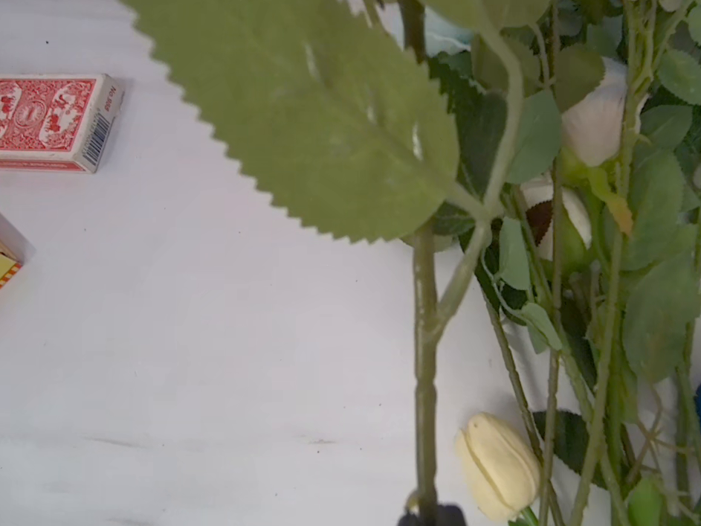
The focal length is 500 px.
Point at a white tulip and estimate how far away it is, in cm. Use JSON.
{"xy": [495, 456], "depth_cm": 22.5}
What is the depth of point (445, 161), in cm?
8.3
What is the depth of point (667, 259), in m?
0.240
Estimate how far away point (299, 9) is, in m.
0.066
